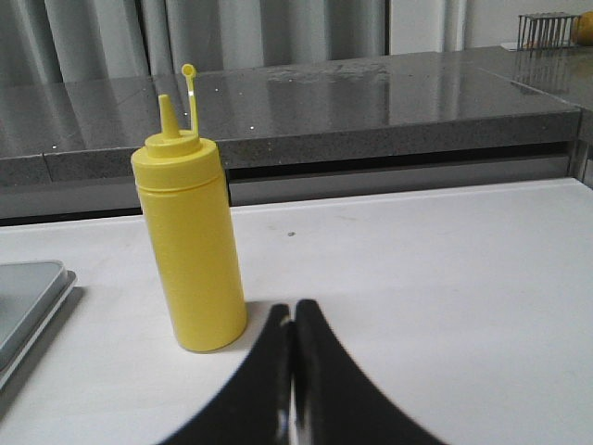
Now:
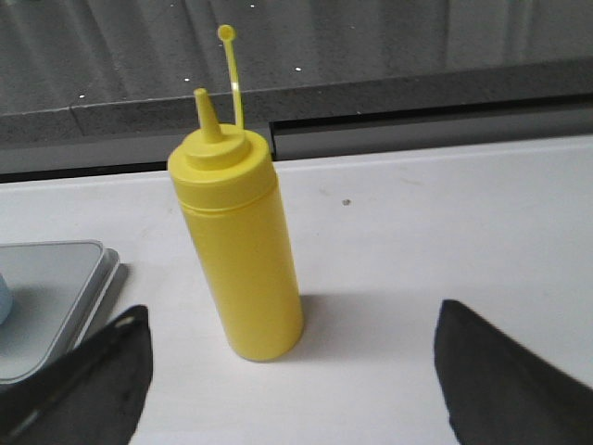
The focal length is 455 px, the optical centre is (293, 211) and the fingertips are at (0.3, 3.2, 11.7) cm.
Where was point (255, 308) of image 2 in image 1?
[201, 292]
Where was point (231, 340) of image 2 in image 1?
[177, 332]
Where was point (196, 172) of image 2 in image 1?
[155, 159]
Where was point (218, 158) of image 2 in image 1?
[174, 147]
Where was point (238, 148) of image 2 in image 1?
[192, 142]
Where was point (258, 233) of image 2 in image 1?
[205, 215]
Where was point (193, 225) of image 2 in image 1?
[149, 206]
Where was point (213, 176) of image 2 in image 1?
[169, 160]
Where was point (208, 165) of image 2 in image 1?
[166, 154]
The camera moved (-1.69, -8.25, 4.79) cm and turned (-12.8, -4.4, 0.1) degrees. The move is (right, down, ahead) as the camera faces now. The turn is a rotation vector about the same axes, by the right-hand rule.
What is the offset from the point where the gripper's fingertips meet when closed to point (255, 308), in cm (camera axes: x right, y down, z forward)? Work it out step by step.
Same point in image 1: (201, 292)
Lens distortion: small
Corrected for the turn = (201, 292) rotated by (12.8, 4.4, -0.1) degrees = (238, 189)
Disparity in y = 189 - 308 = -119 px
Pixels from centre = 189 - 211 = -22 px
Depth = (focal length × move down - pixels from centre × move ahead) / disparity = (455 × (-8.25) - (-22) × 4.79) / (-119) = (-3753.75 - (-105.38)) / (-119) = -3648.37 / (-119) = 30.7 cm
Right of the camera = (x - centre x) × depth / focal length = (255 - 293) × 30.7 / 455 = -2.6 cm
Down from the camera = (y - centre y) × depth / focal length = (308 - 211) × 30.7 / 455 = 6.5 cm
From the fingertips = (right, down, depth) - fingertips = (-2.6, 6.5, 30.7) - (0.3, 3.2, 11.7) = (-2.9, 3.3, 19.0) cm
If I closed now, would that point be between the fingertips? no
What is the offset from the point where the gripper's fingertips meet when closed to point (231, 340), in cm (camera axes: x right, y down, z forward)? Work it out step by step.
Same point in image 1: (177, 332)
Lens distortion: small
Corrected for the turn = (177, 332) rotated by (12.8, 4.4, -0.1) degrees = (217, 227)
Disparity in y = 227 - 340 = -113 px
Pixels from centre = 227 - 211 = 16 px
Depth = (focal length × move down - pixels from centre × move ahead) / disparity = (455 × (-8.25) - 16 × 4.79) / (-113) = (-3753.75 - 76.64) / (-113) = -3830.39 / (-113) = 33.9 cm
Right of the camera = (x - centre x) × depth / focal length = (231 - 293) × 33.9 / 455 = -4.6 cm
Down from the camera = (y - centre y) × depth / focal length = (340 - 211) × 33.9 / 455 = 9.6 cm
From the fingertips = (right, down, depth) - fingertips = (-4.6, 9.6, 33.9) - (0.3, 3.2, 11.7) = (-4.9, 6.4, 22.2) cm
If I closed now, would that point be between the fingertips? no
